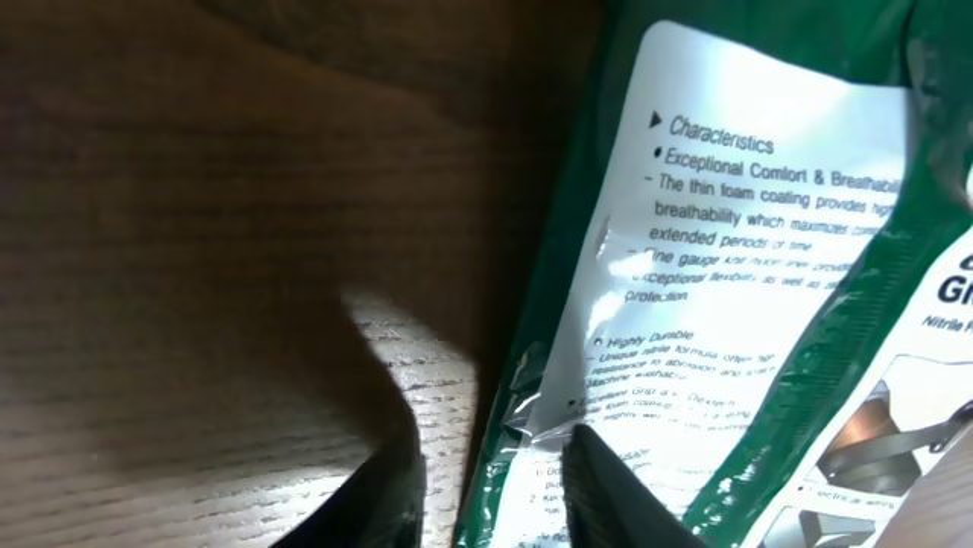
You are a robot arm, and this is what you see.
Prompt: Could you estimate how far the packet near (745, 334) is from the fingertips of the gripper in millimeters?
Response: 60 millimeters

